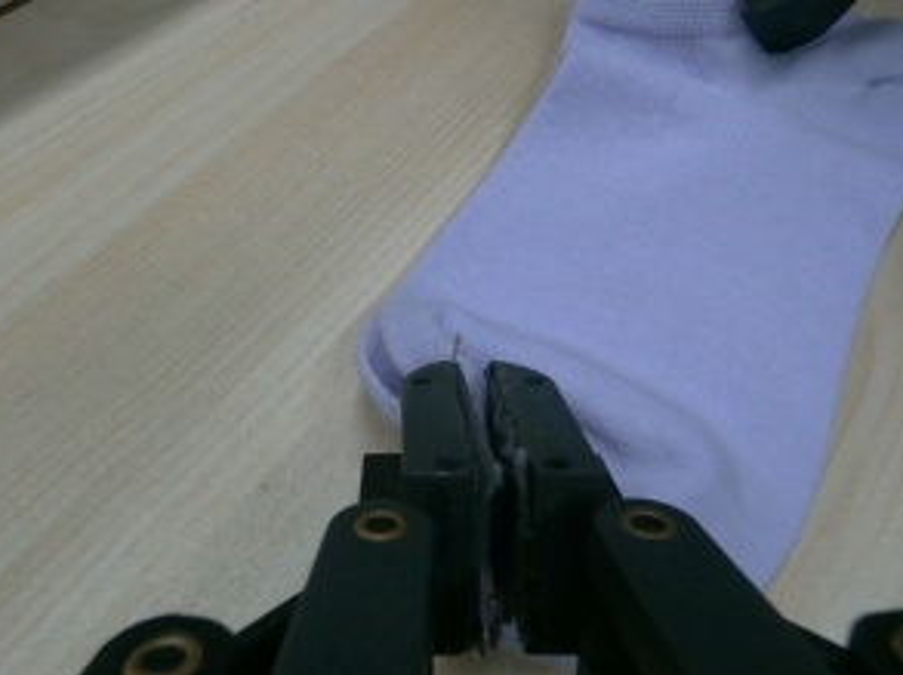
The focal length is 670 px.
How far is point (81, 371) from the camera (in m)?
0.126
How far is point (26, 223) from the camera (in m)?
0.140
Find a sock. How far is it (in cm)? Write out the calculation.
Pixel: (648, 266)
Edges: (506, 154), (858, 312)
Apparent span = sqrt((858 - 506)^2 + (312 - 154)^2) = 386 px
Physical span ≈ 8.3 cm
Depth = focal length * physical span / apparent span = 670 * 8.3 / 386 = 14.4 cm
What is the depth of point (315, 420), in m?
0.125
